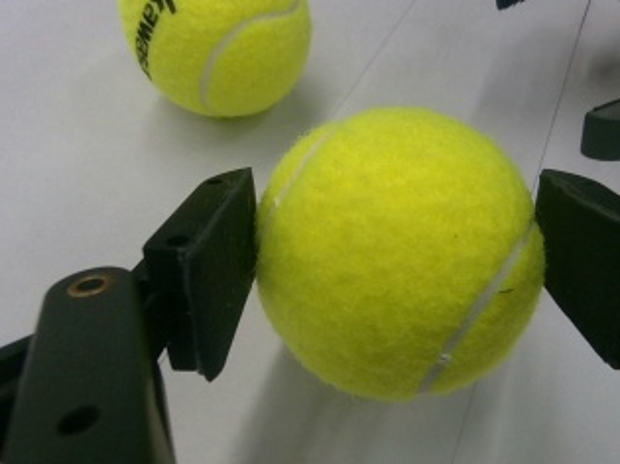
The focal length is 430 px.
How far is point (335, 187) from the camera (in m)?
0.090
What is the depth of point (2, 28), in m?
0.188
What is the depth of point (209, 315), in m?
0.081
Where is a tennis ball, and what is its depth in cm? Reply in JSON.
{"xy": [400, 258], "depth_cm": 8.5}
